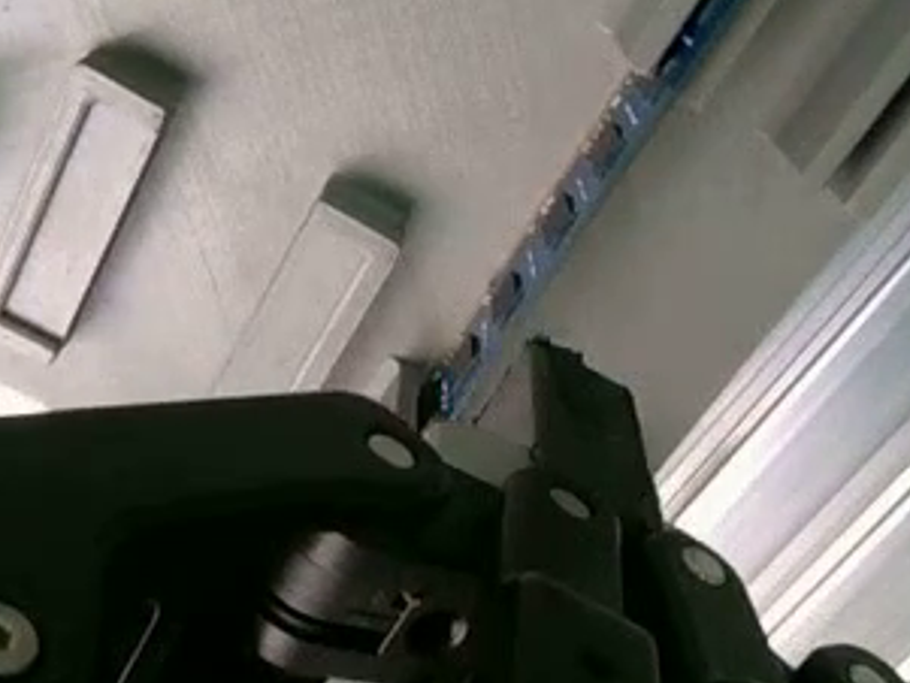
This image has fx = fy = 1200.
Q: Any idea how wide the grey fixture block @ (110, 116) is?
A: Approximately 1.7 cm.
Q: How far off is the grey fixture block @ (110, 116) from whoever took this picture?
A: Approximately 20.9 cm.
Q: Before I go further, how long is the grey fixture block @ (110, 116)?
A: Approximately 6.0 cm.
